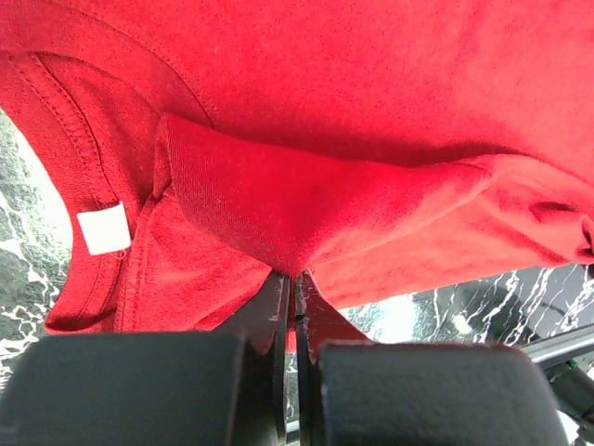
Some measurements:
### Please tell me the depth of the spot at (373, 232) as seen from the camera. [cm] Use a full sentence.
The depth of the spot at (373, 232) is 19.3 centimeters.

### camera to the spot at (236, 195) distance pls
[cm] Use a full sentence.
Seen from the camera, the spot at (236, 195) lies at a depth of 15.6 centimeters.

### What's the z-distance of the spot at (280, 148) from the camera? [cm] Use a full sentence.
Relative to the camera, the spot at (280, 148) sits at a depth of 18.4 centimeters.

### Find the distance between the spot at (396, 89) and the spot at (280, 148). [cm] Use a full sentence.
The spot at (280, 148) lies at a distance from the spot at (396, 89) of about 8.2 centimeters.

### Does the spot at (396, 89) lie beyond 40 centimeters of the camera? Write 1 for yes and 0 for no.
0

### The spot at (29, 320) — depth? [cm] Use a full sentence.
The estimated depth of the spot at (29, 320) from the camera is 20.0 centimeters.

